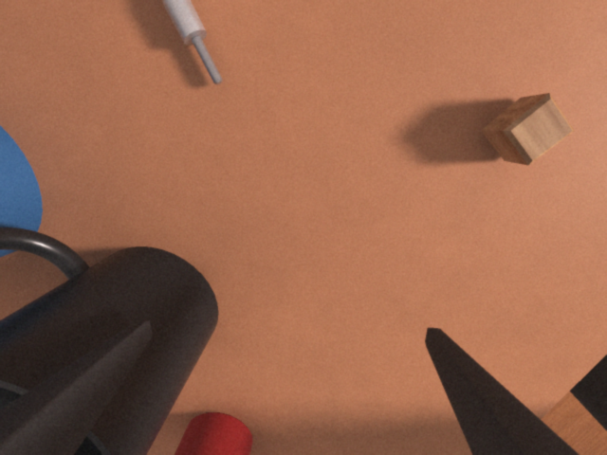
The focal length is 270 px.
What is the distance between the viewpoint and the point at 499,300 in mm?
143

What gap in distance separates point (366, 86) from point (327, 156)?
33 mm

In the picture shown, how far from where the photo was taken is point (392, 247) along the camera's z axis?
0.137m

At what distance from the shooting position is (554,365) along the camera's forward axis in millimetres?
155

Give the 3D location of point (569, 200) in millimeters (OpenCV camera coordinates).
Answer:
(122, -12, 123)

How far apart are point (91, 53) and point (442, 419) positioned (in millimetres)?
281

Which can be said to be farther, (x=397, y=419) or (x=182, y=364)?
(x=397, y=419)

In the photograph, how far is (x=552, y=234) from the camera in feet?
0.422

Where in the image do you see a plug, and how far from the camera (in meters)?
(192, 32), 0.102 meters

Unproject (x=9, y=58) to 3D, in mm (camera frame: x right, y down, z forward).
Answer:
(-131, -76, 120)

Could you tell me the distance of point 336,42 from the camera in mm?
108

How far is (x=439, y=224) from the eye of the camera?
0.430 feet

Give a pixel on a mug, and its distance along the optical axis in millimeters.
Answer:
(101, 317), 99 millimeters

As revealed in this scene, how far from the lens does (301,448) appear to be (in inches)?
7.83

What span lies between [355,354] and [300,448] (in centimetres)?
9.9

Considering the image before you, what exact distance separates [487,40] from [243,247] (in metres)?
0.139

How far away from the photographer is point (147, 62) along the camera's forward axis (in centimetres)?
11.6

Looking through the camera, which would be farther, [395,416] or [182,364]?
[395,416]

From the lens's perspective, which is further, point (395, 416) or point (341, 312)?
point (395, 416)

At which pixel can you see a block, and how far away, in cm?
[527,129], 9.8 cm
